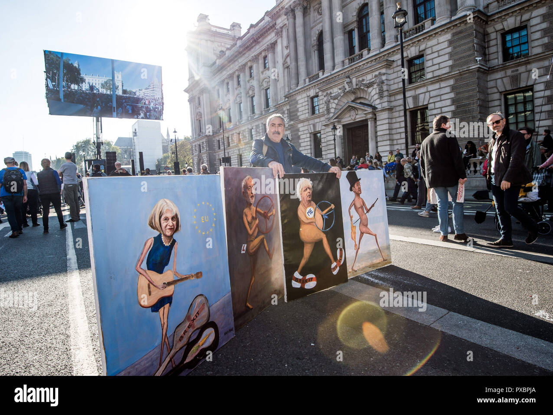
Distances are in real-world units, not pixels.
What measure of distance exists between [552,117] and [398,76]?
32.3 ft

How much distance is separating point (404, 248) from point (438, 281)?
166 cm

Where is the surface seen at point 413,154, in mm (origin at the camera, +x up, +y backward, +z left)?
(2487, -14867, -6478)

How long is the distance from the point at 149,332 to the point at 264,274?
130cm

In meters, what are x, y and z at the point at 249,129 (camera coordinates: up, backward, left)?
(12.33, -49.70, 4.27)

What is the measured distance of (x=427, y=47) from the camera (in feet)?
71.6

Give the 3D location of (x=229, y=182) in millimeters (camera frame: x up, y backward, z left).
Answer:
(209, -2604, 390)

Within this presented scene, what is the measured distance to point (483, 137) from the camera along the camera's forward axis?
19.0m

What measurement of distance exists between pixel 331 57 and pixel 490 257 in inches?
1156

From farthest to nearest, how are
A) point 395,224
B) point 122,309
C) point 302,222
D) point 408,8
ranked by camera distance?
point 408,8
point 395,224
point 302,222
point 122,309

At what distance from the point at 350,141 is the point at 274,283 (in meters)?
26.8

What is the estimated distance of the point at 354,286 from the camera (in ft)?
11.7

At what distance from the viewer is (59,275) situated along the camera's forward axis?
4505 mm

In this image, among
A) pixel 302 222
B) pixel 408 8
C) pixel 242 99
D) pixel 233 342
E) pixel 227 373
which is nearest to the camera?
pixel 227 373

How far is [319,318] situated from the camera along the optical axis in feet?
9.23

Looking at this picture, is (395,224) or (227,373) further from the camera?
(395,224)

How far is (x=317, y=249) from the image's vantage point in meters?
3.33

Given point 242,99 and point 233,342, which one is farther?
point 242,99

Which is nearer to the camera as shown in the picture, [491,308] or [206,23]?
[491,308]

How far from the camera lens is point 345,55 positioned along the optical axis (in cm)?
2883

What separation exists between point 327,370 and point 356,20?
31.7 meters

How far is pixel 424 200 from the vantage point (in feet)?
33.4

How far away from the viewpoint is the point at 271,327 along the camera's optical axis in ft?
8.84
